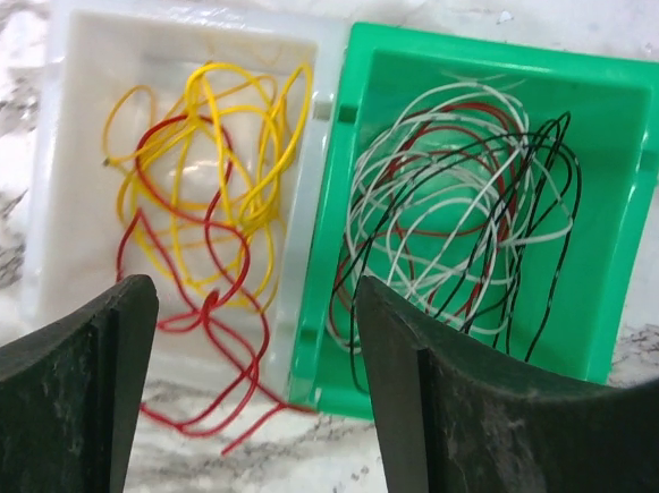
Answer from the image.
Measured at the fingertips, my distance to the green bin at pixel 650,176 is 14.9 cm.
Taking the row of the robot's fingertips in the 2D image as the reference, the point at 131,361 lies below it.
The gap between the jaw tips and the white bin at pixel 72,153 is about 11.3 cm.
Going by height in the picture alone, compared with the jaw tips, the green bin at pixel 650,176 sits higher.
